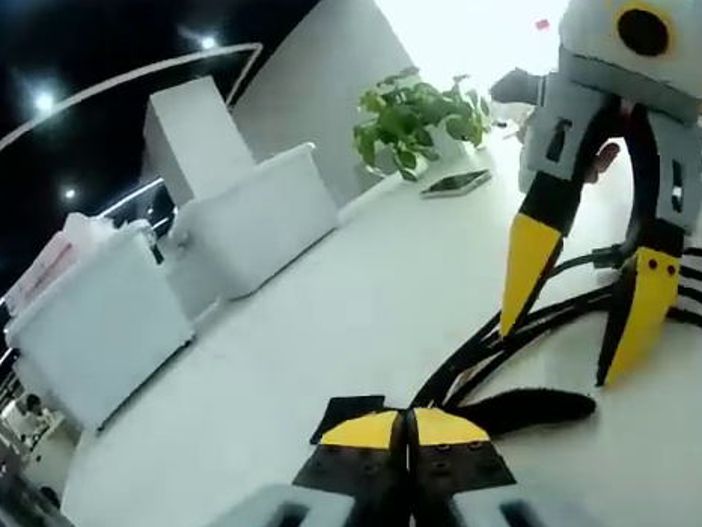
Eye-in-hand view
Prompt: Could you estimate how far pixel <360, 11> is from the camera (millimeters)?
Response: 2221 millimeters.

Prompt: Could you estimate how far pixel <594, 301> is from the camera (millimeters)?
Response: 124 millimeters.

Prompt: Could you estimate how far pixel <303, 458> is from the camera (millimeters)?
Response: 154 millimeters.

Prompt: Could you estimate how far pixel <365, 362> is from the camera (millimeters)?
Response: 212 millimeters.

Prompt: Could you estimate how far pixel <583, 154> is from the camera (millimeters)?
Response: 110 millimeters.

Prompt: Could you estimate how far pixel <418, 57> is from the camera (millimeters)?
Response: 2200 millimeters.

